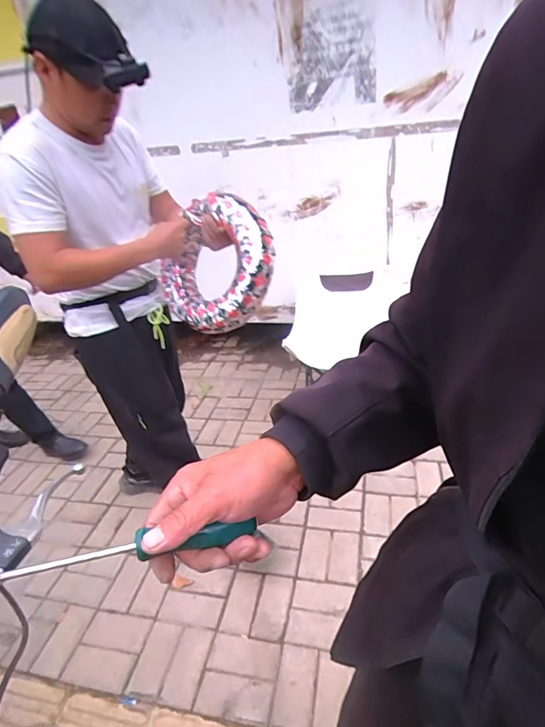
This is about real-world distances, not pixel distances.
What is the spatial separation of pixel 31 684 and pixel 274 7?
306.4 centimetres

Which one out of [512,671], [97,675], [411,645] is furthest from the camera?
[97,675]

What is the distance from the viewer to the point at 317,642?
1.215m

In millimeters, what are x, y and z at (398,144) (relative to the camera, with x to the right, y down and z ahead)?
(635, -1105, 2124)

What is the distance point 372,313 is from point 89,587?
1698 millimetres

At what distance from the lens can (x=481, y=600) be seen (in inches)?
11.72

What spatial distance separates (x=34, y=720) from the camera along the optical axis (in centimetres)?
112.5

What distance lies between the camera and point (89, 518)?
5.742ft

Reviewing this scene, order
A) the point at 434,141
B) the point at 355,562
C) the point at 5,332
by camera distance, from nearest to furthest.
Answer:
1. the point at 5,332
2. the point at 355,562
3. the point at 434,141

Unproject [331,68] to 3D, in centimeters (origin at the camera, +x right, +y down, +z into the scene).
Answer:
(29.6, -148.2, 211.4)

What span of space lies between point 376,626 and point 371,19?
253.1 centimetres

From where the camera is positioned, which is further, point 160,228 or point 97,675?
point 97,675

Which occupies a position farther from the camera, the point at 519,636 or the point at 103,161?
the point at 103,161

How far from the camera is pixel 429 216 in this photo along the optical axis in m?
2.232

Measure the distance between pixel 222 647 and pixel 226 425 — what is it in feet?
3.654

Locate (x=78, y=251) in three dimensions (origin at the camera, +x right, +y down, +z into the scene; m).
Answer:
(-0.440, -0.253, 0.954)

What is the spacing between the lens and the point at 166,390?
1375mm

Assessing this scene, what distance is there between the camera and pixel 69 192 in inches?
37.42

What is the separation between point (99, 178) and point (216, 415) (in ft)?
4.916

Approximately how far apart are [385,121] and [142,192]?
4.987 feet

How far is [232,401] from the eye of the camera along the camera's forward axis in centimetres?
243.7

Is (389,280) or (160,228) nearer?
(160,228)

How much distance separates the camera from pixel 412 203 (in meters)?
2.227
